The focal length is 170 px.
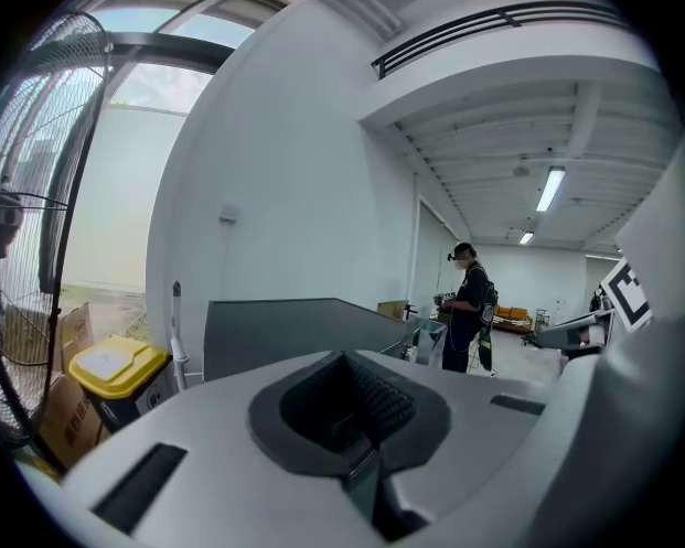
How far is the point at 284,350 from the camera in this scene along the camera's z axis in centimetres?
30.8

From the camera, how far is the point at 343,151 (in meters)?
1.12

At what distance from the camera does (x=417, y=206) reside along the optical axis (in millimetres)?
1984

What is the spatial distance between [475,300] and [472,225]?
3955 millimetres

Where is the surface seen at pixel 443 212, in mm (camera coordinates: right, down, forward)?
(2120, -1284, 3032)

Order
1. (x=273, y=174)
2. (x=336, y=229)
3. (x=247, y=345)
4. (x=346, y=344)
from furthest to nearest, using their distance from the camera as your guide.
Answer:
(x=336, y=229)
(x=273, y=174)
(x=346, y=344)
(x=247, y=345)

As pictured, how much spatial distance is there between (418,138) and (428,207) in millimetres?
1359

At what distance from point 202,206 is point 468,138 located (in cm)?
243.3

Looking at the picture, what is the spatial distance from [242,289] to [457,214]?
4.28 meters

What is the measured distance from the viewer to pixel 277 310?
0.56 metres

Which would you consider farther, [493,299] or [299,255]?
[493,299]

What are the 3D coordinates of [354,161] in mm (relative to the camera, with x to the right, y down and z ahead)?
(103, -935, 1216)

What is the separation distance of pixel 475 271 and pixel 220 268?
6.221 feet

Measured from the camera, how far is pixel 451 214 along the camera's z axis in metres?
3.20

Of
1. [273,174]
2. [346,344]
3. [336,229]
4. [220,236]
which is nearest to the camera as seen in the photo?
[346,344]

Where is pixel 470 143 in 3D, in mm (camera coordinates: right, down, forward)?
(1461, -1473, 1305)

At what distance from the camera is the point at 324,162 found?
103.4cm

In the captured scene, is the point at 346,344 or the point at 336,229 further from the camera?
the point at 336,229

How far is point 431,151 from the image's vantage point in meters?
1.66

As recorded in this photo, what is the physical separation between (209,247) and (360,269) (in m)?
1.08

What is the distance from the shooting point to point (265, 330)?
38.5 centimetres

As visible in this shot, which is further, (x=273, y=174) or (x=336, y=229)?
(x=336, y=229)

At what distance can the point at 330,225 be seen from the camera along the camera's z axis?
1.14 m
